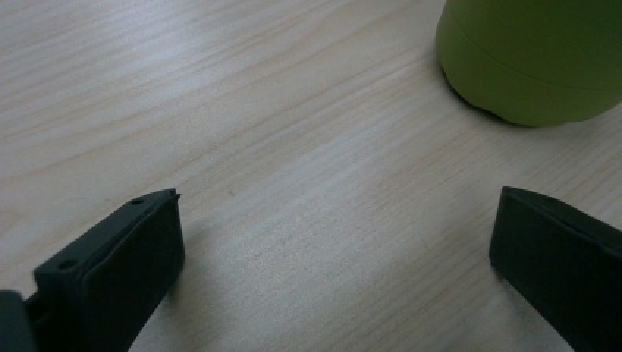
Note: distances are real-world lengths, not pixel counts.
Q1. Tell me the distance between the point at (323, 181) and the point at (211, 156).
A1. 1.6 inches.

Q2. At what distance from the camera does the point at (335, 68) appear?
A2. 5.2 inches.

Q3. Range to the point at (280, 38)?
A3. 5.5 inches.

Q4. Looking at this photo, what's the depth of the point at (85, 210)?
A4. 4.0 inches.

Q5. how about the point at (323, 181), is it farther than 8 inches from the camera
(yes/no)
A5. No.

Q6. What's the depth to the point at (383, 272)?
A6. 3.7 inches.

Q7. Work out how far the point at (211, 156) is from the camera's viewpoint.
A7. 4.4 inches.

Q8. Need depth of the point at (471, 269) from the camera.
A8. 3.7 inches.

